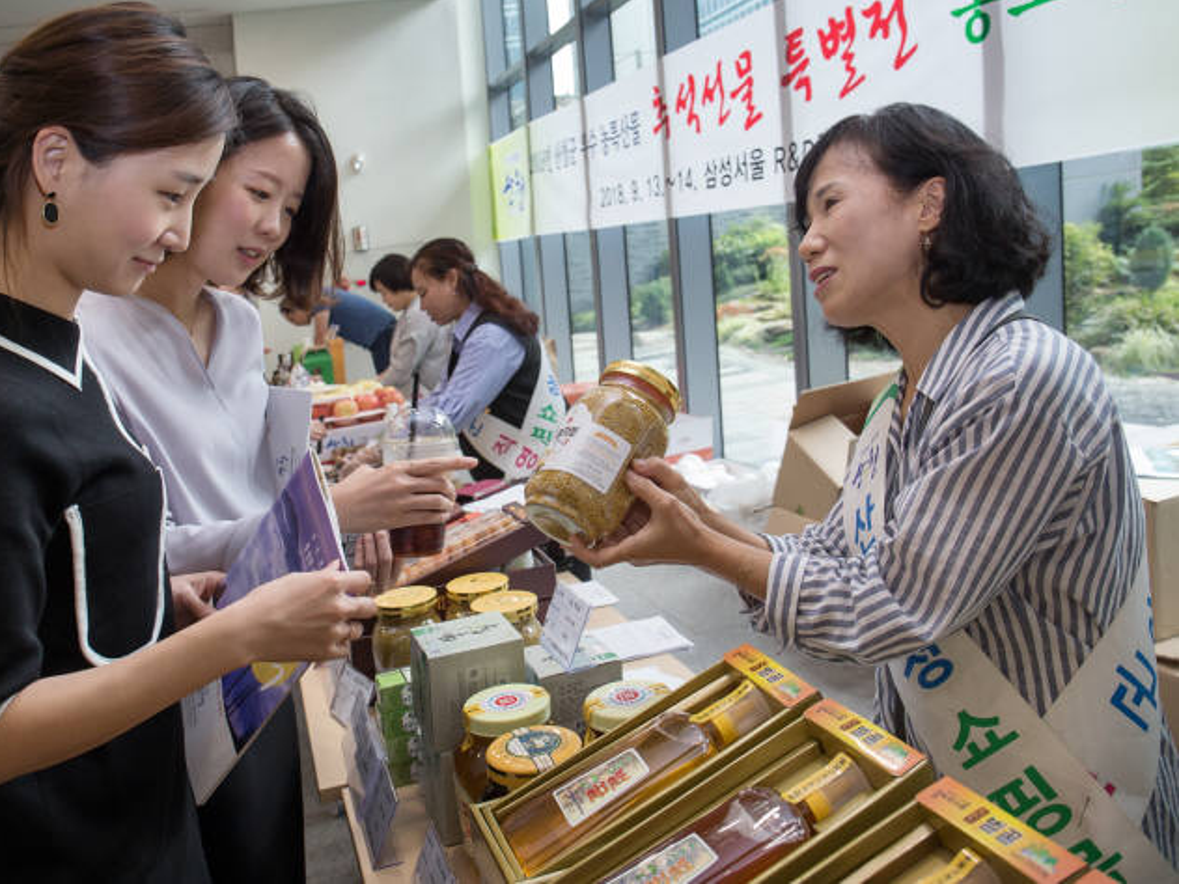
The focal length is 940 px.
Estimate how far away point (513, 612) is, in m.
1.35
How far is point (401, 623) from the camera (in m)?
1.40
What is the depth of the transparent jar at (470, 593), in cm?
144.0
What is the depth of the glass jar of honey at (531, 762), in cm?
96.5
